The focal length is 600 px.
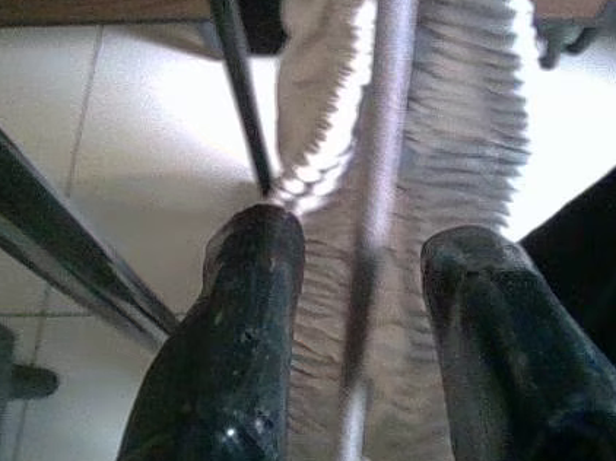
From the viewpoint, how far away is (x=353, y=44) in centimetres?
11.7

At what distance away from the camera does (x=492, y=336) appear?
0.07 m

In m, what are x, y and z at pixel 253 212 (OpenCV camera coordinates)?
(-0.009, -0.003, 0.097)

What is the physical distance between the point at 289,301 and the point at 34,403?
2.588 feet

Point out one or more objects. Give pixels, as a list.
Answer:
- thin grey hanger stem (386, 129)

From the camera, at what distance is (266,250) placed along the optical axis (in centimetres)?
8.4

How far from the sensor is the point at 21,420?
75.2cm

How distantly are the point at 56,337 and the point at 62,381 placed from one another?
0.06 meters

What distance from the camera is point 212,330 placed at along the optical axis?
0.07 m

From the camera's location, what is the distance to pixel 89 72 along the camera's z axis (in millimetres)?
880

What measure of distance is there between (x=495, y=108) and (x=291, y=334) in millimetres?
73

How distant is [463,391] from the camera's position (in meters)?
0.08

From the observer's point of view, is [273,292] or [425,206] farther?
[425,206]

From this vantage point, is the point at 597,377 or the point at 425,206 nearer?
the point at 597,377

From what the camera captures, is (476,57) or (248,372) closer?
(248,372)

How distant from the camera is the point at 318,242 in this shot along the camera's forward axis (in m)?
0.12

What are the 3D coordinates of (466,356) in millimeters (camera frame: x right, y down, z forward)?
(20, 16, 76)
